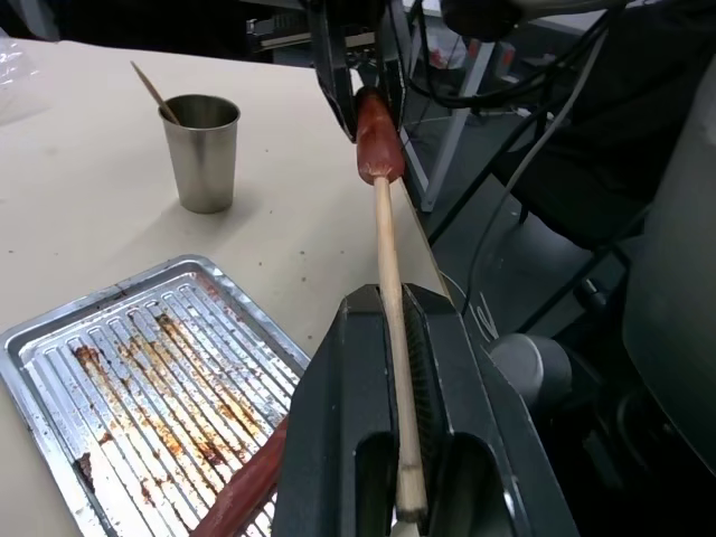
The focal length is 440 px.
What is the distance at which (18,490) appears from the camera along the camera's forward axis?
0.681 feet

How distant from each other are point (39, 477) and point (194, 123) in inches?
11.30

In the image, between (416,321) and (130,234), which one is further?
(130,234)

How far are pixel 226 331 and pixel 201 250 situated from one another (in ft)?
0.289

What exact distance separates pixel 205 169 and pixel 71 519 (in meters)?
0.257

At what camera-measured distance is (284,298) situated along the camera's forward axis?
32.6 cm

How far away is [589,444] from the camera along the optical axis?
0.360 m

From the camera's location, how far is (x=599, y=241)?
1041 mm

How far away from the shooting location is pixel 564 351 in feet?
1.483

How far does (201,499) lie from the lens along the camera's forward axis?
216mm

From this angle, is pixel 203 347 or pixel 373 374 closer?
pixel 373 374

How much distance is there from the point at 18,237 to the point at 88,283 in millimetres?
77

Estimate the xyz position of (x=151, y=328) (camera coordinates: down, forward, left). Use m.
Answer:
(0.039, 0.282, 0.130)

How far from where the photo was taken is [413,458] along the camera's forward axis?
6.8cm

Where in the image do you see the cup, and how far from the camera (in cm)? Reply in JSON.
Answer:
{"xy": [203, 150], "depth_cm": 35.4}

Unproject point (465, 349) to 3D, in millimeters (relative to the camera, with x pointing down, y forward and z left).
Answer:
(13, 70, -18)

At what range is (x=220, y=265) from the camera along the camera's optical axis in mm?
339

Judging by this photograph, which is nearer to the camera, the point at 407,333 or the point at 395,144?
the point at 407,333
